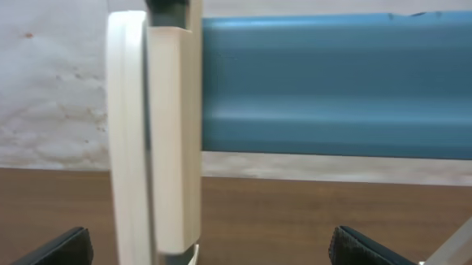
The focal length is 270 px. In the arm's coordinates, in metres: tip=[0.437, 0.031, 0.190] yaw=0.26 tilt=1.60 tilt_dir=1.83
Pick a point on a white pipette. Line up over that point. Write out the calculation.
White pipette: pixel (173, 139)
Going straight down, the gripper lands: below the picture
Error right in the picture: about -0.019 m
Error up in the picture: about 0.041 m
Picture right, in the arm's axes = (cos(yaw), sin(yaw)) = (cos(0.26), sin(0.26)) = (0.966, 0.257)
Picture up, in the arm's axes = (-sin(yaw), cos(yaw)) = (-0.257, 0.966)
Move = error right * picture right + error up * picture up = -0.019 * (0.966, 0.257) + 0.041 * (-0.257, 0.966) = (-0.029, 0.035) m
New position = tip + move = (0.437, 0.031) + (-0.029, 0.035) = (0.408, 0.066) m
Distance to move = sqrt((-0.029)^2 + 0.035^2) = 0.045 m
Already lined up (within 0.02 m)? 0.045 >= 0.02, so no
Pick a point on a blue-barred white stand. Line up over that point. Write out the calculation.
Blue-barred white stand: pixel (334, 89)
Going straight down, the gripper lands: below the picture
Error right in the picture: about 0.064 m
Error up in the picture: about 0.069 m
Picture right, in the arm's axes = (cos(yaw), sin(yaw)) = (cos(0.26), sin(0.26)) = (0.966, 0.257)
Picture up, in the arm's axes = (-sin(yaw), cos(yaw)) = (-0.257, 0.966)
Move = error right * picture right + error up * picture up = 0.064 * (0.966, 0.257) + 0.069 * (-0.257, 0.966) = (0.044, 0.083) m
New position = tip + move = (0.437, 0.031) + (0.044, 0.083) = (0.481, 0.114) m
Distance to move = sqrt(0.044^2 + 0.083^2) = 0.094 m
Already lined up (within 0.02 m)? 0.094 >= 0.02, so no
